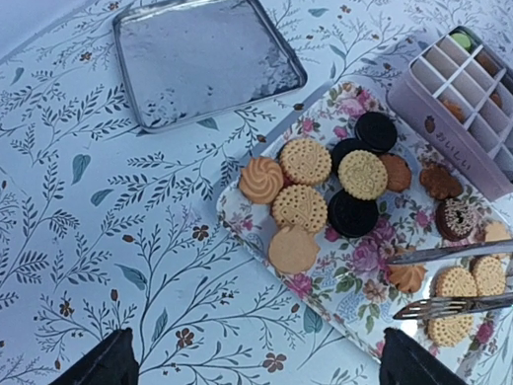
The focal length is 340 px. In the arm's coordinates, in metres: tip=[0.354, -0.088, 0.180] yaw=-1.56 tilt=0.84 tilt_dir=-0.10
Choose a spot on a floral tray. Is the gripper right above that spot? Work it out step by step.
Floral tray: at (346, 288)
Going straight down, the gripper lands at: (233, 325)
Gap right in the picture ~ 0.096 m
Gap up in the picture ~ 0.029 m
Picture right, in the arm's axes = (cos(yaw), sin(yaw)) = (cos(-1.56), sin(-1.56)) = (0.011, -1.000)
Picture up, in the arm's axes = (-sin(yaw), cos(yaw)) = (1.000, 0.011)
Move = gap right * picture right + gap up * picture up = 0.096 * (0.011, -1.000) + 0.029 * (1.000, 0.011) = (0.030, -0.096) m
Target = tip + move = (0.354, -0.088) + (0.030, -0.096) = (0.384, -0.184) m
Distance to move = sqrt(0.030**2 + (-0.096)**2) = 0.101 m
Lined up (within 0.02 m)? 0.101 >= 0.02, so no
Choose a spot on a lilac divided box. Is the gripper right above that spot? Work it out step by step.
Lilac divided box: at (489, 145)
Going straight down, the gripper lands at: (233, 325)
Gap right in the picture ~ 0.276 m
Gap up in the picture ~ 0.165 m
Picture right, in the arm's axes = (cos(yaw), sin(yaw)) = (cos(-1.56), sin(-1.56)) = (0.011, -1.000)
Picture up, in the arm's axes = (-sin(yaw), cos(yaw)) = (1.000, 0.011)
Move = gap right * picture right + gap up * picture up = 0.276 * (0.011, -1.000) + 0.165 * (1.000, 0.011) = (0.168, -0.274) m
Target = tip + move = (0.354, -0.088) + (0.168, -0.274) = (0.522, -0.362) m
Distance to move = sqrt(0.168**2 + (-0.274)**2) = 0.321 m
Lined up (within 0.02 m)? 0.321 >= 0.02, so no
